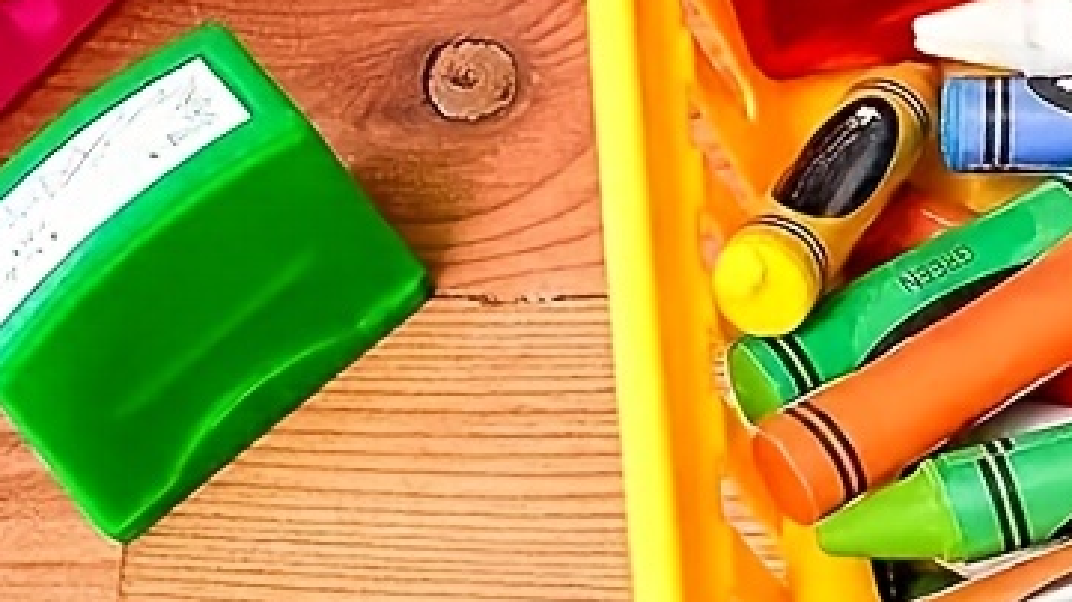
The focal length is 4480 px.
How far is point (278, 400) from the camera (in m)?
0.637
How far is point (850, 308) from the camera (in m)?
0.592
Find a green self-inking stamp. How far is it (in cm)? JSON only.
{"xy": [165, 275], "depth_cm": 60.2}
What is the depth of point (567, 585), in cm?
62.4
